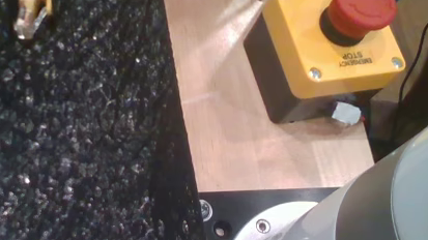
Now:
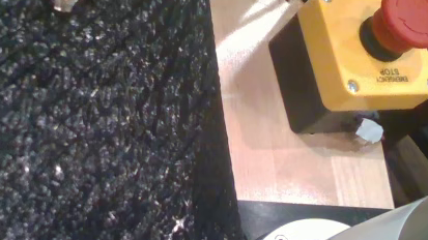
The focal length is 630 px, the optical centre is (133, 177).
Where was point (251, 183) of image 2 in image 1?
[232, 175]
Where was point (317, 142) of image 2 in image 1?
[297, 129]
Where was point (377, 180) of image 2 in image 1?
[360, 159]
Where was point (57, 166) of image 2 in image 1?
[22, 174]
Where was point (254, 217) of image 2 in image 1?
[236, 206]
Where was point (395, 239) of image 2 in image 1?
[337, 210]
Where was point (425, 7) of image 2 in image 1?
out of view
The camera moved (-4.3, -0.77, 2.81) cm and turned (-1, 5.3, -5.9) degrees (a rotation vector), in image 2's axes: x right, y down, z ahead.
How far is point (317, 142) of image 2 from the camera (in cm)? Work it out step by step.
In image 1: (297, 129)
Lens distortion: small
Corrected for the turn = (297, 129) rotated by (1, -5.3, 5.9) degrees = (241, 133)
Disparity in x = 241 − 317 = -76 px
Pixels from centre = 241 − 133 = 108 px
Depth = (focal length × move right − pixels from centre × move ahead) ÷ disparity = (630 × (-4.3) − 108 × 2.81) ÷ (-76) = (-2709 − 303.48) ÷ (-76) = -3012.48 ÷ (-76) = 39.6 cm
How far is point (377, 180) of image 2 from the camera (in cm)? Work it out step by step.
In image 1: (360, 159)
Lens distortion: small
Corrected for the turn = (360, 159) rotated by (1, -5.3, 5.9) degrees = (297, 169)
Disparity in x = 297 − 377 = -80 px
Pixels from centre = 297 − 133 = 164 px
Depth = (focal length × move right − pixels from centre × move ahead) ÷ disparity = (630 × (-4.3) − 164 × 2.81) ÷ (-80) = (-2709 − 460.84) ÷ (-80) = -3169.84 ÷ (-80) = 39.6 cm
